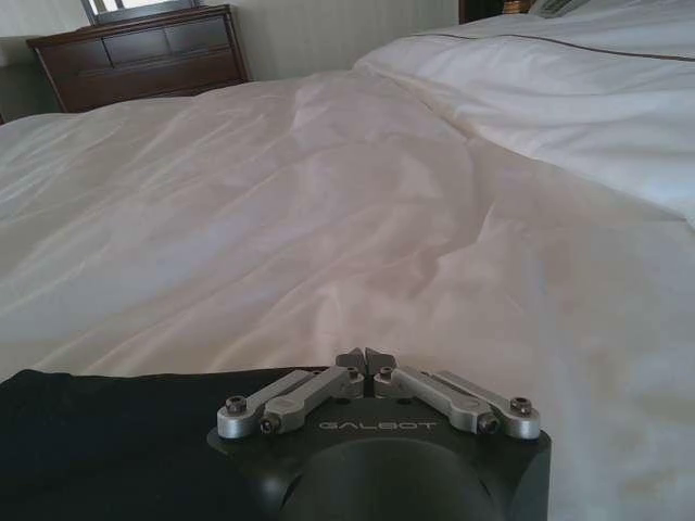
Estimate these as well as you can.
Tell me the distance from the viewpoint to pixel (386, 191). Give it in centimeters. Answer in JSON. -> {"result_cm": 42.6}
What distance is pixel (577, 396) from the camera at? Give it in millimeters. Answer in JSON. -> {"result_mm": 190}
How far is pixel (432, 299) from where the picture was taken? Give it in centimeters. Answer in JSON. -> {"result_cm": 25.6}
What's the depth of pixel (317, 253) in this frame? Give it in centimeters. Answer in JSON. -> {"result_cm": 35.9}
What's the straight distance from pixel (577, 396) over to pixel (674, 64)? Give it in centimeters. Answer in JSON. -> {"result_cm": 38.5}
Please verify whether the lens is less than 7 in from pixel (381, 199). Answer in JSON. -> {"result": false}
